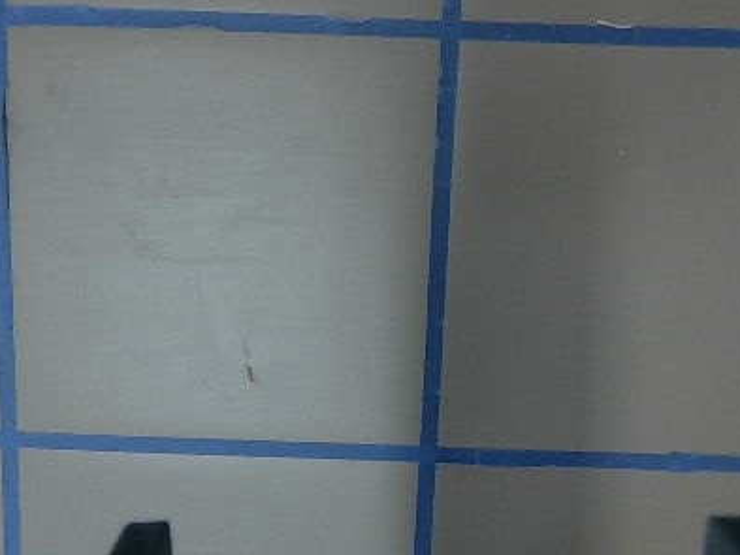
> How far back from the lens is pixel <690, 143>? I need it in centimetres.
46.5 centimetres
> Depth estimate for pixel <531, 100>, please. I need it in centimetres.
46.0 centimetres
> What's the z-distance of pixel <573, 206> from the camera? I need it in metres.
0.472 metres
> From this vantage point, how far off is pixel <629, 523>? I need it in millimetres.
514 millimetres
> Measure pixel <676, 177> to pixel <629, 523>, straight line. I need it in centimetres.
20.2 centimetres
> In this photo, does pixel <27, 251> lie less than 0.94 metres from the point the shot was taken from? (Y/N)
Y
